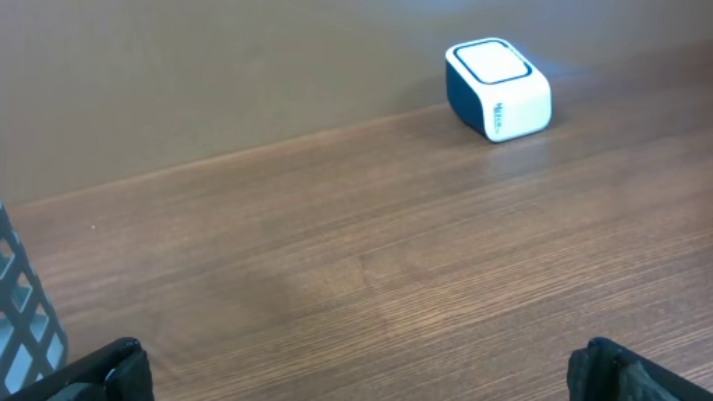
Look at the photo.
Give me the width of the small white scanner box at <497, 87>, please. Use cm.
That'd be about 12 cm.
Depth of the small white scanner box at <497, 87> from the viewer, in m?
It's roughly 0.50 m from the lens.
